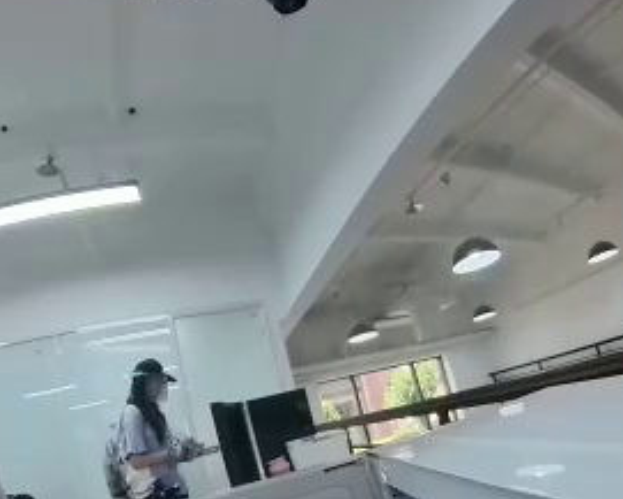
How far is it from the spot at (97, 419) over to the spot at (564, 162)? Give it in m.
6.72 meters.

Work out how far the spot at (375, 281) is from the spot at (231, 235). Give it in m.
2.95 meters.

Say the depth of the spot at (504, 120). Give it in m.
3.81 meters.

How far does the camera sit from the spot at (97, 419)? Give it in m.
2.80 meters.

Looking at this photo, is the spot at (366, 481) farther from the camera than the spot at (564, 162)?
No.

Which of the spot at (375, 281) or the spot at (559, 97) is the shorter distance from the camera?
The spot at (559, 97).

What distance is the spot at (231, 235) from the camera at? Give it in m.
4.06 meters.

